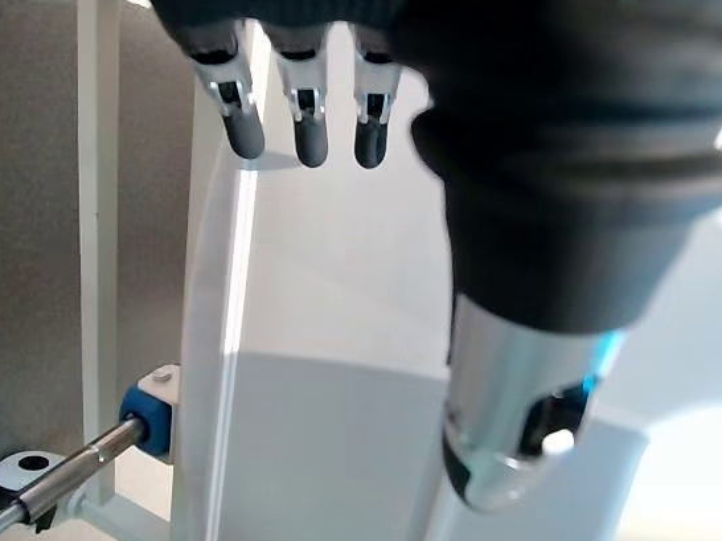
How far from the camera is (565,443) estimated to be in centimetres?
7.1

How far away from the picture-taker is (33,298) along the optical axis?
565mm

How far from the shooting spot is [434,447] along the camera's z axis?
0.171 m

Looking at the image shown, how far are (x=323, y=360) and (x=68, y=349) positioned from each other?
0.626m

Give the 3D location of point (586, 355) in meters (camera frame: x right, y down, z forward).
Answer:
(0.034, 0.013, 0.062)

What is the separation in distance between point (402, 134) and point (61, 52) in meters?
0.564

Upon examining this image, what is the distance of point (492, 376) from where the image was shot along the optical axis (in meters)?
0.068

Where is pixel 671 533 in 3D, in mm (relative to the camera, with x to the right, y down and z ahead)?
(120, 102, 155)

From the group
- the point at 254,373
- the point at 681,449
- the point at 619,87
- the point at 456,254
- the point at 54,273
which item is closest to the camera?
the point at 619,87

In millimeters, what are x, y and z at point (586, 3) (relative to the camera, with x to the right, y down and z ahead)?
(23, -27, 44)

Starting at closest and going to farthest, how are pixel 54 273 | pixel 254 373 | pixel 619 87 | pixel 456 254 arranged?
pixel 619 87 → pixel 456 254 → pixel 254 373 → pixel 54 273

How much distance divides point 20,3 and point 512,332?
0.645 m

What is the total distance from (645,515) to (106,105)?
1.774 feet

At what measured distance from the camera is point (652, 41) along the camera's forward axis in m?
0.045

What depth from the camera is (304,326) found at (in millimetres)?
191

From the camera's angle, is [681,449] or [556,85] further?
[681,449]

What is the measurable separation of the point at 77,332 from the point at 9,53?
1.250 feet

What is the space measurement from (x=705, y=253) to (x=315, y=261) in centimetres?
14.3

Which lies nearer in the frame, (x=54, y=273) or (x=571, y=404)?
(x=571, y=404)

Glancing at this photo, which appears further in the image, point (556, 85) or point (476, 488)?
point (476, 488)

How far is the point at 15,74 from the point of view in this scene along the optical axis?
19.09 inches

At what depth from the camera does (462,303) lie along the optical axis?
0.227 ft

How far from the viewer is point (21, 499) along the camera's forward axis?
23.5cm
